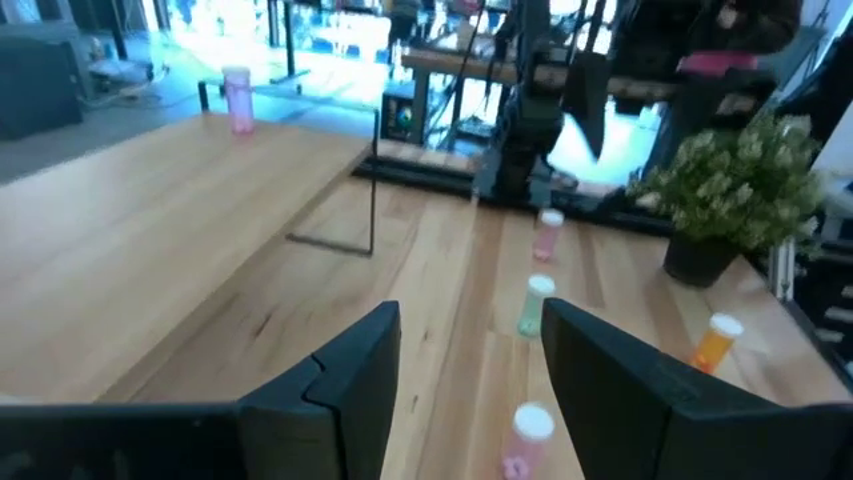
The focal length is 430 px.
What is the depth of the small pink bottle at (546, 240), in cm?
57.9
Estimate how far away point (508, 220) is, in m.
0.659
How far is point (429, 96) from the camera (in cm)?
207.2
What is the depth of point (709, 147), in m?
0.477
